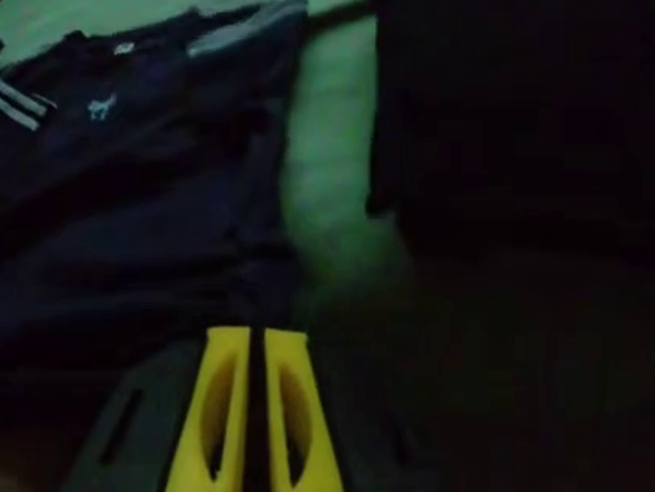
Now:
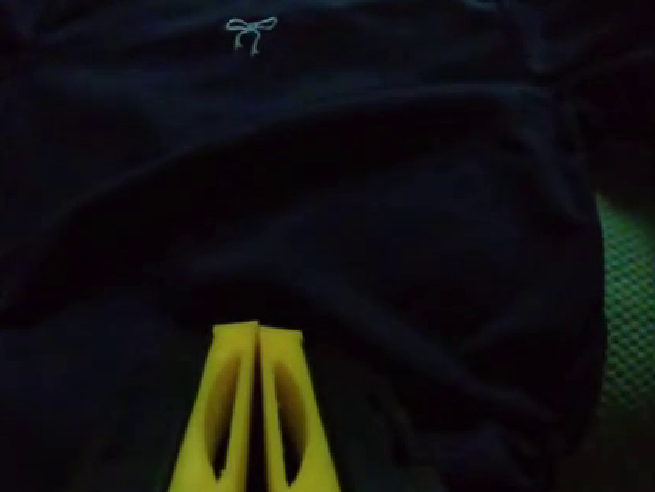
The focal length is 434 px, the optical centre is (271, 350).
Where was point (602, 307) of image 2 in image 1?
[306, 231]
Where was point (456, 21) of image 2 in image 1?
[234, 57]
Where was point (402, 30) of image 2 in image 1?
[194, 78]
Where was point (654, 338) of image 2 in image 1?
[362, 244]
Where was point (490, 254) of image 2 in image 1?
[214, 217]
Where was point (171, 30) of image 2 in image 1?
[56, 117]
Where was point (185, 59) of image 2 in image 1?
[62, 137]
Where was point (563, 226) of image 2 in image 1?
[267, 184]
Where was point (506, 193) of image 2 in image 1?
[230, 175]
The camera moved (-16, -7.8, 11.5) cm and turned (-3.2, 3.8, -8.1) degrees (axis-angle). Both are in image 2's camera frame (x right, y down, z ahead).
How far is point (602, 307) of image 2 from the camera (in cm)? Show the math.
Same point in image 1: (306, 231)
Lens distortion: too large to triangulate
Depth by eye ≈ 19.4 cm
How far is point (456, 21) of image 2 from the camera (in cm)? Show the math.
Same point in image 1: (234, 57)
Lens distortion: too large to triangulate
Depth by eye ≈ 25.8 cm
